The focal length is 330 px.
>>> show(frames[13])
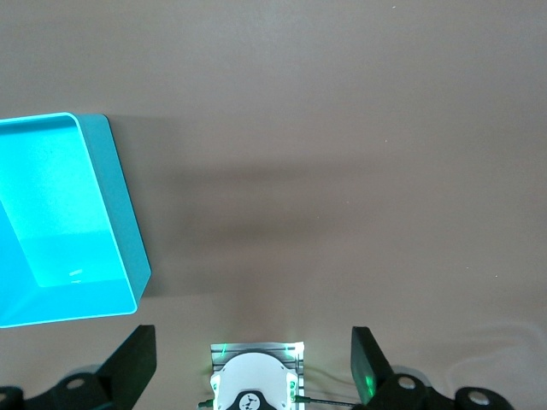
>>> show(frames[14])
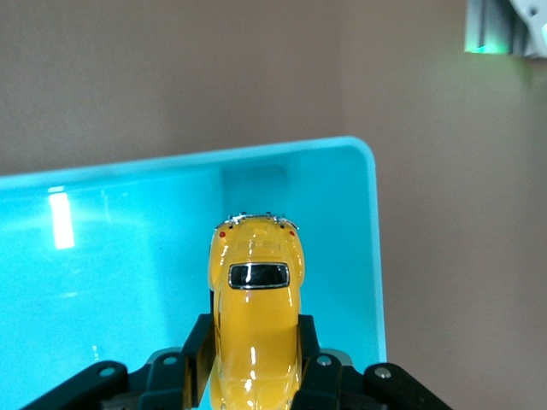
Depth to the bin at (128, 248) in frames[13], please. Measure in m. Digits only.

0.534

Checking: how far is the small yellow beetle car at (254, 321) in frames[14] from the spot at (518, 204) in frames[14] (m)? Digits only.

0.315

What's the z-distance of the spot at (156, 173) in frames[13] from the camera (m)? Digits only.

0.560

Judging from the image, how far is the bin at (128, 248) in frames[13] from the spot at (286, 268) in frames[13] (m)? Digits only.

0.282

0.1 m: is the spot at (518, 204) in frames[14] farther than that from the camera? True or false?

True

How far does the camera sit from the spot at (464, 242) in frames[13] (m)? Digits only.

0.620

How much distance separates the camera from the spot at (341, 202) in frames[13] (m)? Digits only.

0.587

